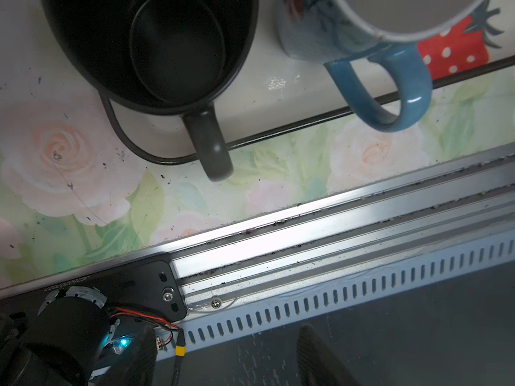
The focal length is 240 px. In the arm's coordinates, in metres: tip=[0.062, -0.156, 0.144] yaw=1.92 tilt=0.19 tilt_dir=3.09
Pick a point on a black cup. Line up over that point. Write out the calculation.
Black cup: at (161, 52)
Where the gripper would land: (214, 217)
Offset right in the image ≈ -0.038 m
Offset up in the image ≈ 0.126 m
Image right, in the arm's axes = (cos(yaw), sin(yaw)) = (cos(1.92), sin(1.92)) = (-0.342, 0.940)
Image up, in the arm's axes = (-sin(yaw), cos(yaw)) = (-0.940, -0.342)
Move = offset right * image right + offset up * image up = -0.038 * (-0.342, 0.940) + 0.126 * (-0.940, -0.342) = (-0.105, -0.079) m
New position = tip + move = (0.062, -0.156) + (-0.105, -0.079) = (-0.043, -0.235) m
Length of the move = sqrt((-0.105)^2 + (-0.079)^2) = 0.131 m
Already lined up (within 0.02 m)? 0.131 >= 0.02, so no
